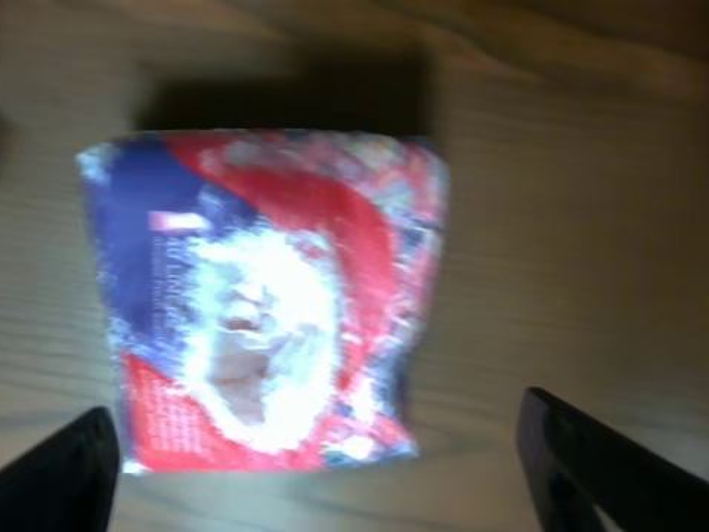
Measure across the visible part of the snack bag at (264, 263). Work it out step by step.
True size: about 12.2 cm
Endpoints: (263, 131), (267, 468)
Apparent size = sqrt((267 - 263)^2 + (468 - 131)^2) = 337 px
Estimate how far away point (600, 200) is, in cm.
21.5
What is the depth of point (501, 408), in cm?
25.0
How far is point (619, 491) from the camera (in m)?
0.07
